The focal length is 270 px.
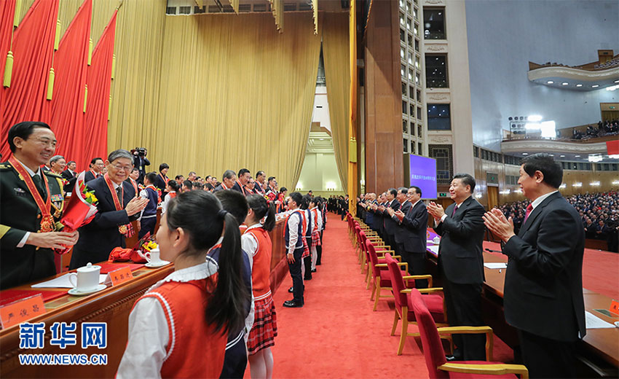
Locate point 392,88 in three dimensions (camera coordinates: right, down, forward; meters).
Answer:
(2.63, -3.21, 8.48)

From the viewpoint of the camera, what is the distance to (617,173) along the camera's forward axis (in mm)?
12273

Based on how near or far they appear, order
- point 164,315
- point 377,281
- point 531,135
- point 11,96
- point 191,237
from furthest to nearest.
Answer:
point 531,135 → point 11,96 → point 377,281 → point 191,237 → point 164,315

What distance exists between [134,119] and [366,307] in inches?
409

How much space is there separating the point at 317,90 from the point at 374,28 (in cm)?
372

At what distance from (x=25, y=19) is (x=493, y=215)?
835 cm

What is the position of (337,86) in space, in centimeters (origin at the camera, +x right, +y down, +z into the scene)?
(116, -426, 1102)

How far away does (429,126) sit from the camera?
11086mm

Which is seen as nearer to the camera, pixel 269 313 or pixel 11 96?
pixel 269 313

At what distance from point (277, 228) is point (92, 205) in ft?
8.17

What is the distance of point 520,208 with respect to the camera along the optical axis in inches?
440

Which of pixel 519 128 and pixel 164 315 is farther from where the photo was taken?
pixel 519 128

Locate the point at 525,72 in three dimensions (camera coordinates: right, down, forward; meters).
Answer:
(11.03, -5.97, 13.62)

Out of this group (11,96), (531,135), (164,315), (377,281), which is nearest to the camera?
(164,315)

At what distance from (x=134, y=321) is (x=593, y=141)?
57.3ft

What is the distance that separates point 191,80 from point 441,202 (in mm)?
11230

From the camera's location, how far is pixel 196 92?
10820 millimetres

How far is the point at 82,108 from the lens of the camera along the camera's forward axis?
686 centimetres

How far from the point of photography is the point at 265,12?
441 inches

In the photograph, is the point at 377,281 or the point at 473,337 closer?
the point at 473,337

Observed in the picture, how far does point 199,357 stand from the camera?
0.64 metres

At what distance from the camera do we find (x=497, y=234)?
1.38 meters

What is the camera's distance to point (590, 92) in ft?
44.1
